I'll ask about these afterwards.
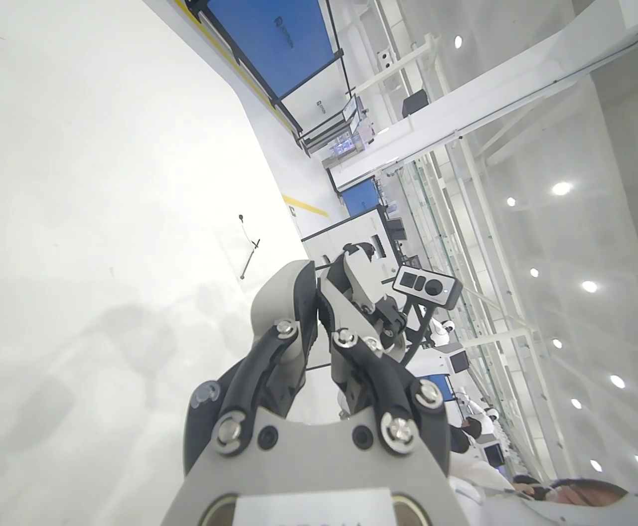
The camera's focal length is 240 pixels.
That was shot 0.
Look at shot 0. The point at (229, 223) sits 1.1 feet from the camera.
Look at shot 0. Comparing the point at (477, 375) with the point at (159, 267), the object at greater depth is the point at (477, 375).
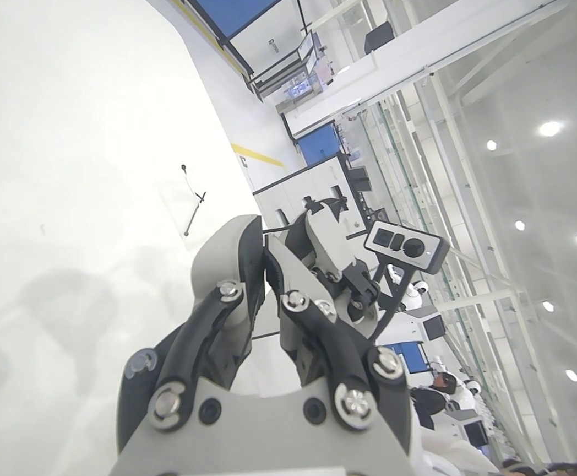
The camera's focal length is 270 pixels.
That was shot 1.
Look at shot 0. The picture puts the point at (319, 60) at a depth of 7.4 feet.
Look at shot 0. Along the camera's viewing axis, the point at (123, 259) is 0.6 feet out.
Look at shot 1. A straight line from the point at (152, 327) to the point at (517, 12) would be 12.5 feet long.
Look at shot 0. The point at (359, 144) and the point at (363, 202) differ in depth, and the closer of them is the point at (359, 144).
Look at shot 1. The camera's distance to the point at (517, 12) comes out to 7.9 feet.
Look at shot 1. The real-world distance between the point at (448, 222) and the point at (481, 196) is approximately 2.1 feet.
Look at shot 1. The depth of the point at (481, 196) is 13.8 feet.
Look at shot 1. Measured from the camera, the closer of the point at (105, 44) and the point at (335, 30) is the point at (105, 44).
